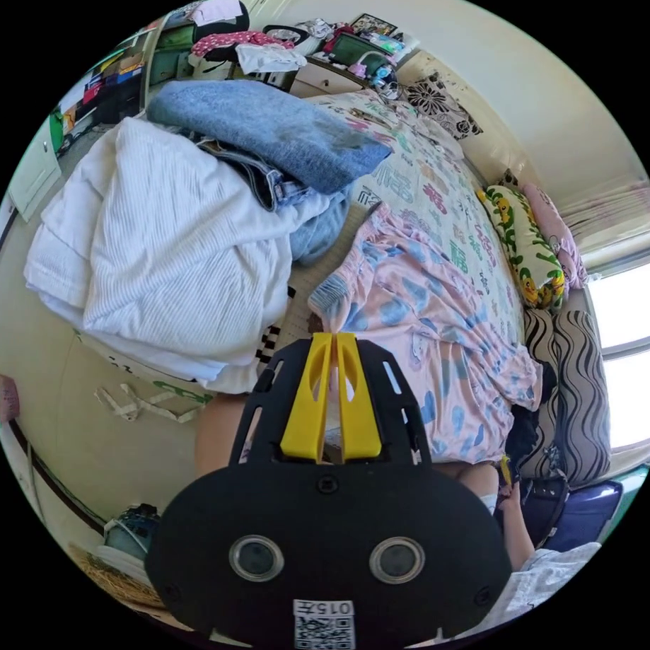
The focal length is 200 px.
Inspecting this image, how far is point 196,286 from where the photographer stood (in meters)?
0.104

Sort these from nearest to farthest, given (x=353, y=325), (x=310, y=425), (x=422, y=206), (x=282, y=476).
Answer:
1. (x=282, y=476)
2. (x=310, y=425)
3. (x=353, y=325)
4. (x=422, y=206)

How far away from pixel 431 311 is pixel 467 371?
15.5 centimetres

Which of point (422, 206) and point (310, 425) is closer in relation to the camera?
point (310, 425)

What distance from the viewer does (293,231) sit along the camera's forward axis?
168 millimetres

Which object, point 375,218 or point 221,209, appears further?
point 375,218

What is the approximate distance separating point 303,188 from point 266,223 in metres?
0.052

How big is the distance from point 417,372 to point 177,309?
0.291 m

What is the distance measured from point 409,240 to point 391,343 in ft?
0.544

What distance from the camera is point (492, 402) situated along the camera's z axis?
365 millimetres

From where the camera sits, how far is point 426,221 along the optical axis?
37.2 cm

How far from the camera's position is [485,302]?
1.408ft

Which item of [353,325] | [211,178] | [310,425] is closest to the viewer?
[310,425]

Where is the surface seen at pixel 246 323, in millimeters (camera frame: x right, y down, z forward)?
(-53, -1, 127)

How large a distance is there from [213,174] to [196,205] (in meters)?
0.029

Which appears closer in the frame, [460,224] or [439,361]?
[439,361]

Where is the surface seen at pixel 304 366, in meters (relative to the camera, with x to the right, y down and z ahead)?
(-0.010, 0.020, 0.094)

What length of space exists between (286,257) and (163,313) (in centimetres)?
10.8

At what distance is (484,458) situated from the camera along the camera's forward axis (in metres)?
0.343

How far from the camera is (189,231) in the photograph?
9.4cm

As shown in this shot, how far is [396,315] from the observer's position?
25.7 centimetres

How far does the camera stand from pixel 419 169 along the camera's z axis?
0.453 m

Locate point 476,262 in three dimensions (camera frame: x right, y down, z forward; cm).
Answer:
(43.4, -18.3, 45.3)
